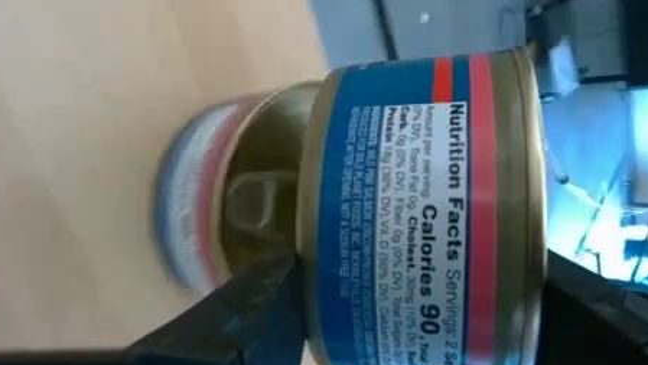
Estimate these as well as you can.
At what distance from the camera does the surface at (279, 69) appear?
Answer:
The estimated depth of the surface at (279, 69) from the camera is 19.9 centimeters.
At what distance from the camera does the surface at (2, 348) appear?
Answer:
The estimated depth of the surface at (2, 348) from the camera is 13.1 centimeters.
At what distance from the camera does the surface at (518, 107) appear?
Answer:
The estimated depth of the surface at (518, 107) from the camera is 8.1 centimeters.
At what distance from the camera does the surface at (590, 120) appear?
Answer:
The estimated depth of the surface at (590, 120) from the camera is 297.9 centimeters.
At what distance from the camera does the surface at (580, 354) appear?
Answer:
The estimated depth of the surface at (580, 354) from the camera is 6.7 centimeters.
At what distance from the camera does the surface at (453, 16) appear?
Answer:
The estimated depth of the surface at (453, 16) from the camera is 183.7 centimeters.
